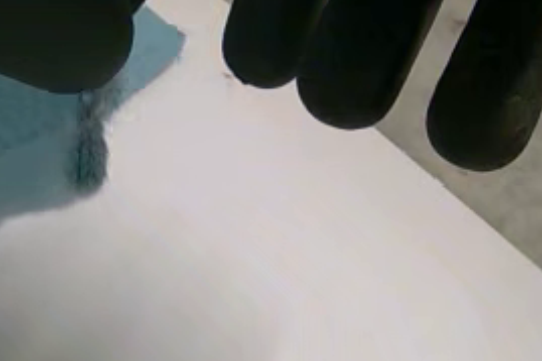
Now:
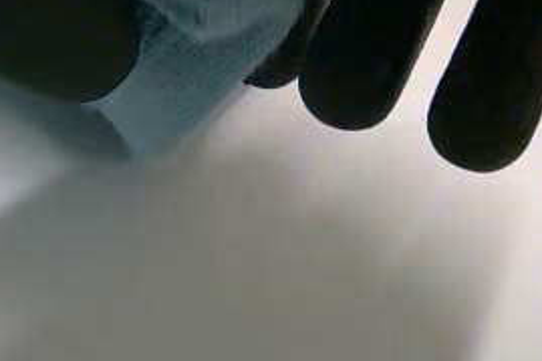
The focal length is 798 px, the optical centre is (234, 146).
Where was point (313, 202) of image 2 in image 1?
[32, 330]
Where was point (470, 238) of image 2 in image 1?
out of view
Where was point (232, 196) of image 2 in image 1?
out of view
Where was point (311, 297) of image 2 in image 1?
out of view
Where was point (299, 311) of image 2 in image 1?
out of view
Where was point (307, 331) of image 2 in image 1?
out of view
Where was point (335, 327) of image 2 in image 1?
out of view
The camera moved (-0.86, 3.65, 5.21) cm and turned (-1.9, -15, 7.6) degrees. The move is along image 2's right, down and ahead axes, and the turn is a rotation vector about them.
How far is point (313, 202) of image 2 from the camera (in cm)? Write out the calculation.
In image 1: (32, 330)
Lens distortion: small
With the camera's turn undone = (32, 330) rotated by (1.9, 15, -7.6) degrees = (268, 308)
Disparity in y = 308 - 202 = 106 px
Pixels from centre = 308 - 146 = 162 px
Depth = (focal length × move down - pixels from centre × move ahead) / disparity = (798 × 3.65 - 162 × 5.21) / 106 = (2912.7 - 844.02) / 106 = 2068.68 / 106 = 19.5 cm
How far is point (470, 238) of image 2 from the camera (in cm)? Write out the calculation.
In image 1: out of view, so can't triangulate
Estimated depth ≈ 20.6 cm
